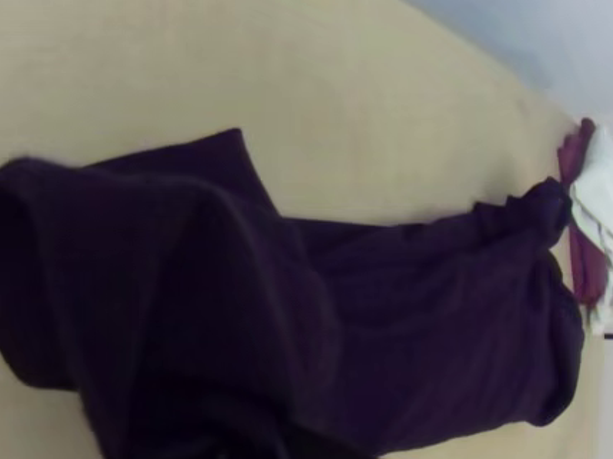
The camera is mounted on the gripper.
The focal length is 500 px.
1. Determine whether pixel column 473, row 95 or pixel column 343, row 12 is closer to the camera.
pixel column 343, row 12
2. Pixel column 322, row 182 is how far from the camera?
12 inches
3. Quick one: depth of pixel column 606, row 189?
23 inches
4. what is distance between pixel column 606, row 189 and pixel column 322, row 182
19 inches
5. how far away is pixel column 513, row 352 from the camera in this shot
15 inches
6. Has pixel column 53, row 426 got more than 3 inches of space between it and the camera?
yes
